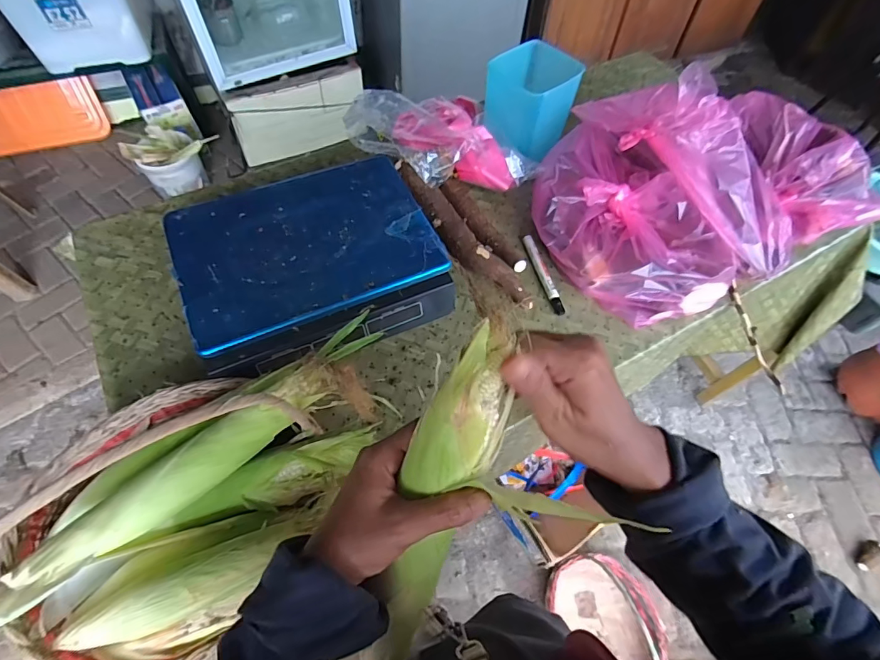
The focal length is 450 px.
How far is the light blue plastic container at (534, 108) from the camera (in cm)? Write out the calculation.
Endpoints: (543, 40), (503, 146)
True size ≈ 18.6 cm
Size in pixels = √((543 - 503)² + (146 - 40)²) = 113 px
Distance = focal length × true size / size in pixels = 450 × 18.6 / 113 = 74.1 cm
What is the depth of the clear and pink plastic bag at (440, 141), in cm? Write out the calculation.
Endpoints: (357, 97), (520, 183)
True size ≈ 29.6 cm
Size in pixels = √((520 - 357)² + (183 - 97)²) = 184 px
Distance = focal length × true size / size in pixels = 450 × 29.6 / 184 = 72.4 cm
